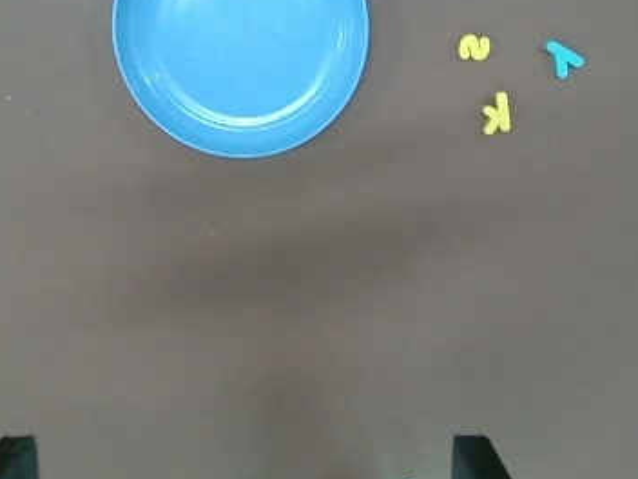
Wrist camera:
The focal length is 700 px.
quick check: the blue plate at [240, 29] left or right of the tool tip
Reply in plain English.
Left.
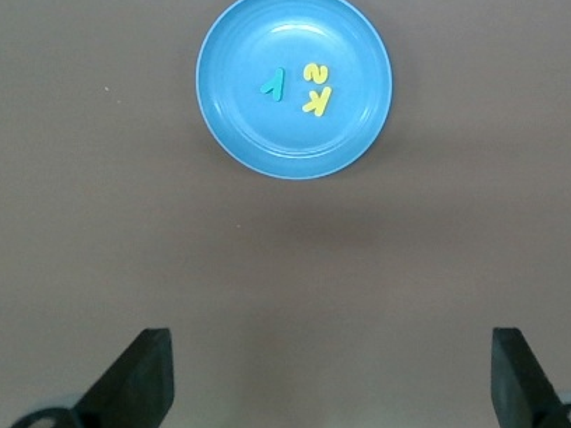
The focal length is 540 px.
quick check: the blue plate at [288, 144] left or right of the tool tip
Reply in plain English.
Left.
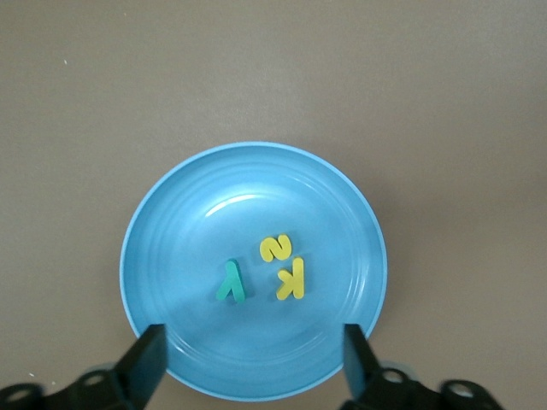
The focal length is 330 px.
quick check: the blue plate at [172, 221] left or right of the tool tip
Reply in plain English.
Left.
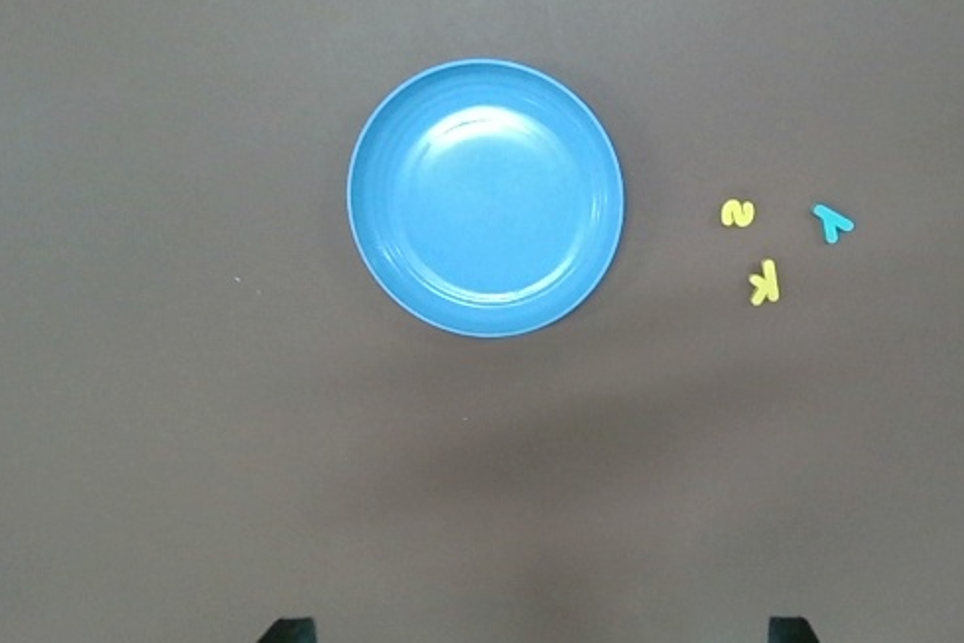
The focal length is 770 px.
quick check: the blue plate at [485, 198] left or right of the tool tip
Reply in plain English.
Left.
